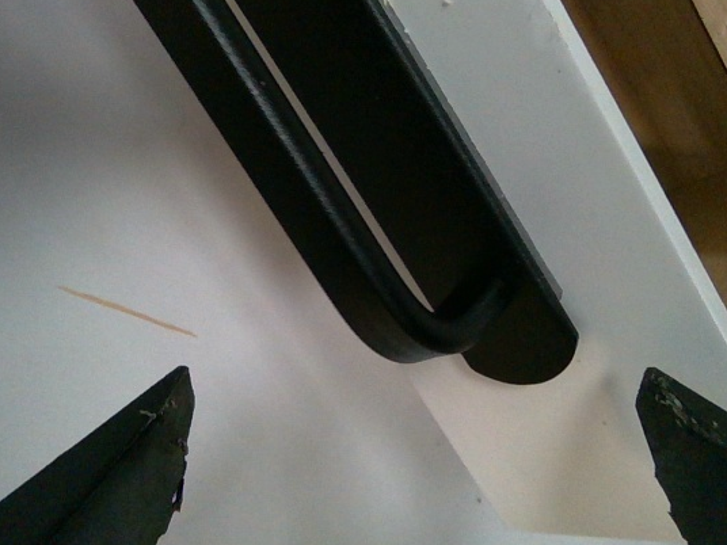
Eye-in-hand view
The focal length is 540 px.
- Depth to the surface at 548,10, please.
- roughly 9.0 cm
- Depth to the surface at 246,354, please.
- roughly 25.3 cm
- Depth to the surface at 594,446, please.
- roughly 12.7 cm
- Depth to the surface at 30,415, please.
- roughly 19.1 cm
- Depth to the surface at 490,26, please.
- roughly 9.5 cm
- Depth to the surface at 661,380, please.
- roughly 9.5 cm
